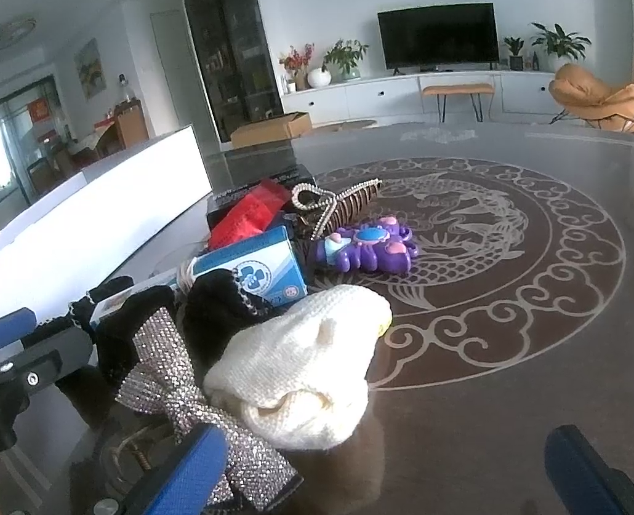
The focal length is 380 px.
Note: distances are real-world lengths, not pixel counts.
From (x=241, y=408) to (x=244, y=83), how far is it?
361.7cm

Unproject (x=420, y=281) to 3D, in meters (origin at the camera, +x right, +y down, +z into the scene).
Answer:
(0.064, 0.014, 0.230)

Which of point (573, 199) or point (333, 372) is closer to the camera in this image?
point (333, 372)

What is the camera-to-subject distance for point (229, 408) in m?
0.124

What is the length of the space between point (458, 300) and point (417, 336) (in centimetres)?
3.7

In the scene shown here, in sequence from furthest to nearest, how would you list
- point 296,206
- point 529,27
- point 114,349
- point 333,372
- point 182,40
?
point 182,40 → point 529,27 → point 296,206 → point 114,349 → point 333,372

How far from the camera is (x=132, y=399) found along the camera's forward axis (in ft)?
0.374

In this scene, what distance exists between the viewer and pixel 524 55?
7.276ft

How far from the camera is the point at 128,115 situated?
139.31 inches

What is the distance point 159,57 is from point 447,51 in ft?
9.922

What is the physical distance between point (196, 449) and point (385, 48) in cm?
309.8

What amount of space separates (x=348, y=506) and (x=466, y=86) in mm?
2658

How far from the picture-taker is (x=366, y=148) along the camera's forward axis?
0.527 m

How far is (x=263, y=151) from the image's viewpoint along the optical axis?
2.275ft

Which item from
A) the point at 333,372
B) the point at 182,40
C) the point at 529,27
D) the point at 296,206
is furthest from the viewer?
the point at 182,40

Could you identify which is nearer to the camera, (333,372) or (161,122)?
(333,372)

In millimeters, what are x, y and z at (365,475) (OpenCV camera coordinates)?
(17, 86, 131)

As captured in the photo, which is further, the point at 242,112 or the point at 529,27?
the point at 242,112

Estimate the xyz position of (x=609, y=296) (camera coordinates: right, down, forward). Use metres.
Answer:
(0.168, 0.017, 0.171)

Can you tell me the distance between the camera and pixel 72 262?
0.303 meters

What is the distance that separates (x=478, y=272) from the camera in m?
0.222

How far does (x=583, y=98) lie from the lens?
57.54 inches

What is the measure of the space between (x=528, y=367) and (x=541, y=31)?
2.977 metres
